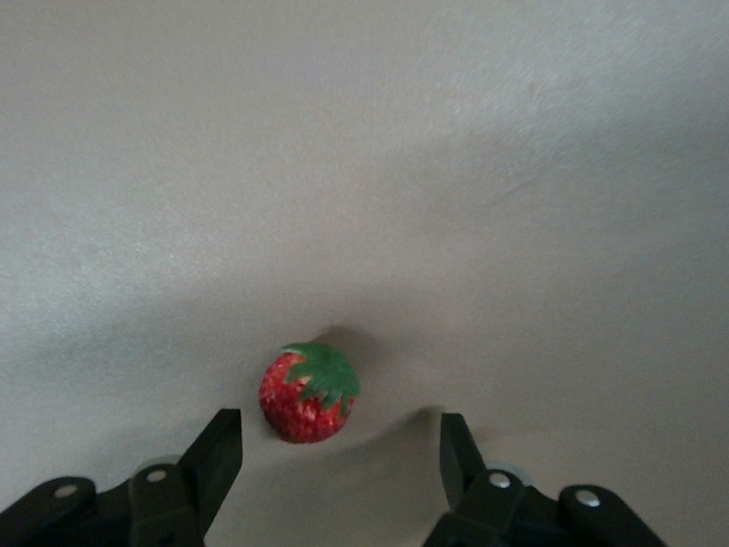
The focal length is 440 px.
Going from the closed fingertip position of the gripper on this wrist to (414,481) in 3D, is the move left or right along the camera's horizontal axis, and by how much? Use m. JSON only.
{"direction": "right", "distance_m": 0.027}

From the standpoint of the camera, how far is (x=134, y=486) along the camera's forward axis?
10.8 centimetres

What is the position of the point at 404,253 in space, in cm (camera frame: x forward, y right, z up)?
(15.3, 1.3, 0.9)

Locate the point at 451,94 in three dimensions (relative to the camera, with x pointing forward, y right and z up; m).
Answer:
(0.146, 0.028, 0.061)

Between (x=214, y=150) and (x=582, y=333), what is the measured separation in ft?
0.47

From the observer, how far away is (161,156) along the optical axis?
14.9cm

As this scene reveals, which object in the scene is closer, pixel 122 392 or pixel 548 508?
pixel 548 508

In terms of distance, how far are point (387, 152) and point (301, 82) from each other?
0.04m

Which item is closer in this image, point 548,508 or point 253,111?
point 548,508

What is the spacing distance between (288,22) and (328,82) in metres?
0.02

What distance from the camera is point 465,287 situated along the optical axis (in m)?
0.15

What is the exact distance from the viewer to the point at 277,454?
163 mm

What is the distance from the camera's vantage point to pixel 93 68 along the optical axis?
0.15 meters

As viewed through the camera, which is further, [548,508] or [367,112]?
[367,112]

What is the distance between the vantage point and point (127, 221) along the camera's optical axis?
0.500 feet

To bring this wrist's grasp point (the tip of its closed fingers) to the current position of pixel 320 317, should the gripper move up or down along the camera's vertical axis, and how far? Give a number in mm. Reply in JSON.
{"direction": "up", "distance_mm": 49}

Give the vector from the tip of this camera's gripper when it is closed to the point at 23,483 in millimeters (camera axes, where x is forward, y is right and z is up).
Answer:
(2, -120, -15)

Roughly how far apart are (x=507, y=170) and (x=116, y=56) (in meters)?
0.14

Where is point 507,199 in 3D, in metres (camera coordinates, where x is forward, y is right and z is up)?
(0.150, 0.048, 0.027)

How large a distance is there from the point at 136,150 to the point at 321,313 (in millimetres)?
84

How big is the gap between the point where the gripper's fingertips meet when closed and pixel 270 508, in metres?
0.04

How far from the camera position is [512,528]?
96 millimetres

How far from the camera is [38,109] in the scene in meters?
0.15

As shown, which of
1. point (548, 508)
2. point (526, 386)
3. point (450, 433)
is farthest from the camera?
point (526, 386)

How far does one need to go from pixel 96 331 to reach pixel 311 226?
87 mm

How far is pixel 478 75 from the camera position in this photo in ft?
0.48

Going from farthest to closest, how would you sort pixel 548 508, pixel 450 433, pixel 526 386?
pixel 526 386
pixel 450 433
pixel 548 508
